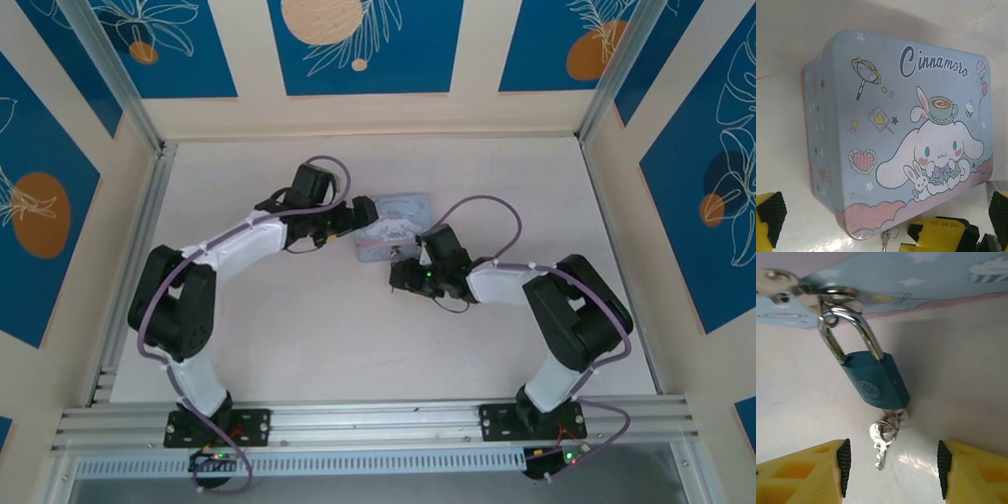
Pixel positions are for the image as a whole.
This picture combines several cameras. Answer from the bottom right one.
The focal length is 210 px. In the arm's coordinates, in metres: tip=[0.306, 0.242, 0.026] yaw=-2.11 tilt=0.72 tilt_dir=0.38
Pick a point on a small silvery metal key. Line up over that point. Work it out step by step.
Small silvery metal key: pixel (881, 441)
Where the gripper would land: (908, 441)
Offset right in the image ~ -0.017 m
Offset up in the image ~ -0.003 m
Image right, in the arm's axes = (cos(yaw), sin(yaw)) = (cos(-2.11), sin(-2.11)) = (-0.513, -0.858)
Image up, in the arm's axes = (-sin(yaw), cos(yaw)) = (0.858, -0.513)
Move = offset right * image right + offset up * image up = -0.017 * (-0.513, -0.858) + (-0.003) * (0.858, -0.513) = (0.006, 0.016) m
Goal = tip + move = (0.306, 0.242) + (0.006, 0.016) = (0.312, 0.258) m
Distance to move = sqrt(0.006**2 + 0.016**2) = 0.017 m
Lined up already (within 0.02 m)? 0.017 < 0.02, so yes
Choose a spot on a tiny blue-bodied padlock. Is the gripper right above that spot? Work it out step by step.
Tiny blue-bodied padlock: pixel (875, 381)
Where the gripper would land: (908, 441)
Offset right in the image ~ -0.001 m
Offset up in the image ~ 0.032 m
Image right, in the arm's axes = (cos(yaw), sin(yaw)) = (cos(-2.11), sin(-2.11)) = (-0.513, -0.858)
Image up, in the arm's axes = (-sin(yaw), cos(yaw)) = (0.858, -0.513)
Move = offset right * image right + offset up * image up = -0.001 * (-0.513, -0.858) + 0.032 * (0.858, -0.513) = (0.028, -0.016) m
Goal = tip + move = (0.306, 0.242) + (0.028, -0.016) = (0.334, 0.226) m
Distance to move = sqrt(0.028**2 + (-0.016)**2) = 0.032 m
Lined up (within 0.02 m)? 0.032 >= 0.02, so no
